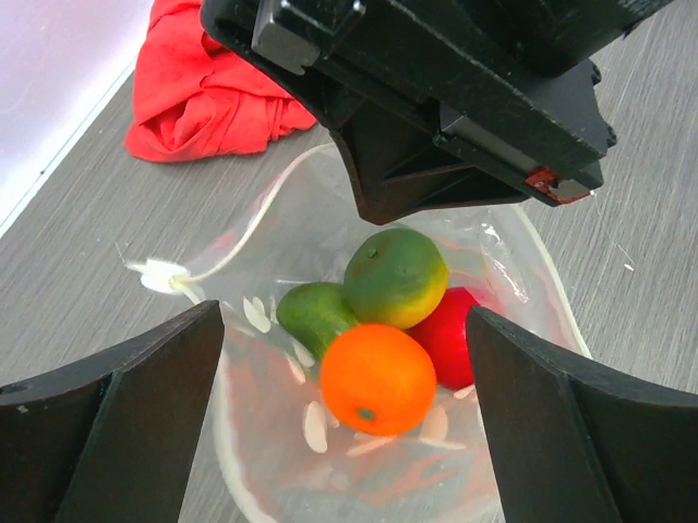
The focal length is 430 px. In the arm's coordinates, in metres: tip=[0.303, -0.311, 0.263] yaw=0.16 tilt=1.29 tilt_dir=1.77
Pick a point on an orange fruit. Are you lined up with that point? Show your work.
Orange fruit: pixel (376, 373)
Where the gripper would land if it went straight down: (374, 369)
Offset right in the picture ~ 0.002 m
Offset up in the picture ~ -0.002 m
Picture right, in the arm's axes = (cos(yaw), sin(yaw)) = (cos(0.16), sin(0.16)) = (0.987, 0.159)
Picture up, in the arm's axes = (-sin(yaw), cos(yaw)) = (-0.159, 0.987)
Move = offset right * picture right + offset up * picture up = 0.002 * (0.987, 0.159) + (-0.002) * (-0.159, 0.987) = (0.002, -0.002) m
Goal = tip + move = (0.303, -0.311) + (0.002, -0.002) = (0.305, -0.313) m
Distance to move = sqrt(0.002**2 + (-0.002)**2) = 0.003 m
Lined up (within 0.02 m)? 0.003 < 0.02, so yes
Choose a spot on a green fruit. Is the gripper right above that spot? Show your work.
Green fruit: pixel (313, 313)
Where the gripper would land if it went straight down: (374, 369)
Offset right in the picture ~ -0.048 m
Offset up in the picture ~ 0.048 m
Picture right, in the arm's axes = (cos(yaw), sin(yaw)) = (cos(0.16), sin(0.16)) = (0.987, 0.159)
Picture up, in the arm's axes = (-sin(yaw), cos(yaw)) = (-0.159, 0.987)
Move = offset right * picture right + offset up * picture up = -0.048 * (0.987, 0.159) + 0.048 * (-0.159, 0.987) = (-0.055, 0.040) m
Goal = tip + move = (0.303, -0.311) + (-0.055, 0.040) = (0.248, -0.271) m
Distance to move = sqrt((-0.055)**2 + 0.040**2) = 0.068 m
Lined up (within 0.02 m)? 0.068 >= 0.02, so no
